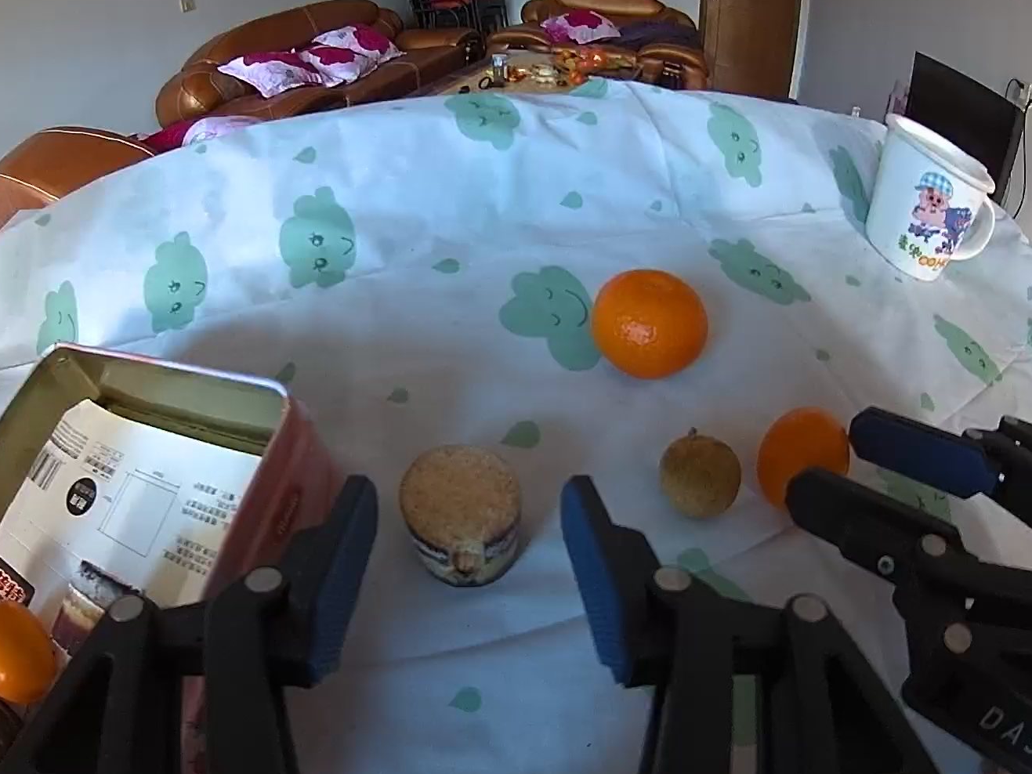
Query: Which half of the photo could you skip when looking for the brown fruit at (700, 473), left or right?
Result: left
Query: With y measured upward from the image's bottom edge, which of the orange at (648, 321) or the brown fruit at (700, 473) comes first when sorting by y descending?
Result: the orange
